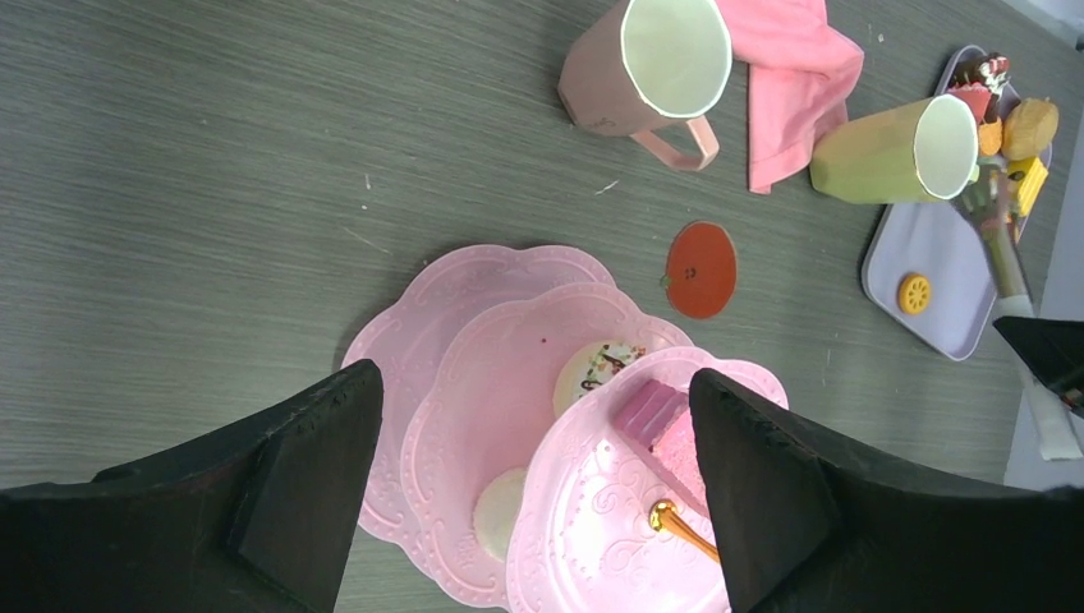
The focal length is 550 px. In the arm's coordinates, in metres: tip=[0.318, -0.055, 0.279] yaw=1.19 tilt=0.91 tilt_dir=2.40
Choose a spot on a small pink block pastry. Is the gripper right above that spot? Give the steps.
Small pink block pastry: at (652, 420)
Where the gripper would land: (386, 322)
Gap right in the image ≈ 0.065 m
Gap up in the image ≈ -0.027 m
Image right, in the arm's axes = (cos(yaw), sin(yaw)) = (cos(1.19), sin(1.19)) = (0.372, 0.928)
Image up, in the arm's axes = (-sin(yaw), cos(yaw)) = (-0.928, 0.372)
Move = gap right * image right + gap up * image up = 0.065 * (0.372, 0.928) + (-0.027) * (-0.928, 0.372) = (0.049, 0.050) m
New position = tip + move = (0.318, -0.055) + (0.049, 0.050) = (0.367, -0.005) m
Length of the move = sqrt(0.049^2 + 0.050^2) = 0.070 m
Lined up (within 0.02 m)? 0.070 >= 0.02, so no
